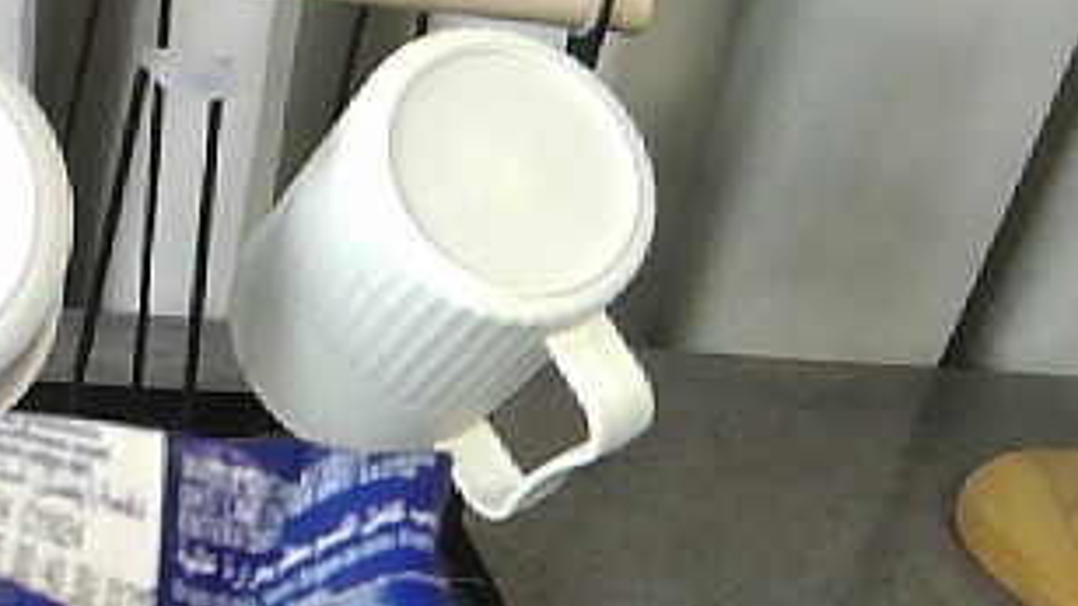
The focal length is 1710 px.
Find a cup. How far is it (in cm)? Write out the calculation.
Position in the image: (446, 253)
Edge pixels: (313, 158), (652, 406)
Size in the image = sqrt((652 - 313)^2 + (406 - 158)^2) = 420 px
Actual size: about 9.6 cm
Distance = focal length * actual size / size in the image = 1710 * 9.6 / 420 = 39.1 cm
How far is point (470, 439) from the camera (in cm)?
45.3
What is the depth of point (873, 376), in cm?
70.1
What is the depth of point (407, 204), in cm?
37.6
